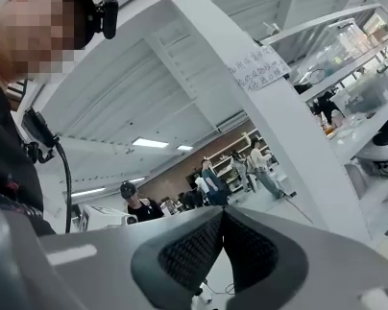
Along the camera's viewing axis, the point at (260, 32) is 1.803 meters out.
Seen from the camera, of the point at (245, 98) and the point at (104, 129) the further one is the point at (104, 129).
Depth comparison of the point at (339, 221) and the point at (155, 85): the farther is the point at (155, 85).
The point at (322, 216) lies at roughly 0.499 meters from the camera.
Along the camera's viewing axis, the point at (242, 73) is 0.616 meters out.
